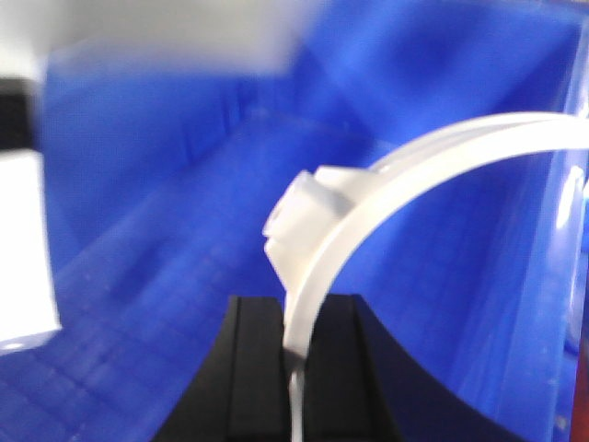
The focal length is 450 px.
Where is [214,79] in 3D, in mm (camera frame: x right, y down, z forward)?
(-81, -130, 460)

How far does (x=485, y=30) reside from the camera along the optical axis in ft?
1.284

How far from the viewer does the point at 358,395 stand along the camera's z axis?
7.9cm

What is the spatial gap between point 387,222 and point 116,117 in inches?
9.84

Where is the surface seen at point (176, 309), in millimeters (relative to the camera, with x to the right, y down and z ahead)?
(-91, 79, 350)

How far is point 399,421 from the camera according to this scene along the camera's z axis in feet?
0.215

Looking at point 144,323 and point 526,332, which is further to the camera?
point 144,323

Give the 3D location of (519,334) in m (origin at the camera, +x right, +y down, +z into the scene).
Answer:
(0.075, 0.043, 0.153)

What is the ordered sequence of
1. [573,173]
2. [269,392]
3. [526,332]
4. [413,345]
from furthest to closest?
[413,345] > [573,173] > [526,332] > [269,392]

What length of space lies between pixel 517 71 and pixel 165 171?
1.094ft

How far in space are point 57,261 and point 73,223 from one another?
0.034 m

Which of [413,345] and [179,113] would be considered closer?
[413,345]

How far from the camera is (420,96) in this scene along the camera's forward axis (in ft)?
1.482

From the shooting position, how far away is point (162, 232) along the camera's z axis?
40.7 cm

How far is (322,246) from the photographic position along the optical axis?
0.099 meters

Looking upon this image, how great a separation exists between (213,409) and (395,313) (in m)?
0.300

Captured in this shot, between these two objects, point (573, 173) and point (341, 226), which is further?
point (573, 173)

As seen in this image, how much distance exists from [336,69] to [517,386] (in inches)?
15.46

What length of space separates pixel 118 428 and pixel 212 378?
0.253 metres

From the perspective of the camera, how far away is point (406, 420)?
6.6 cm

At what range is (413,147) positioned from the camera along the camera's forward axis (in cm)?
11.0

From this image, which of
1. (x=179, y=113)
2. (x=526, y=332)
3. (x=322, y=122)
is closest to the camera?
(x=526, y=332)

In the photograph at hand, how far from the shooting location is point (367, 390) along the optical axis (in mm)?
79
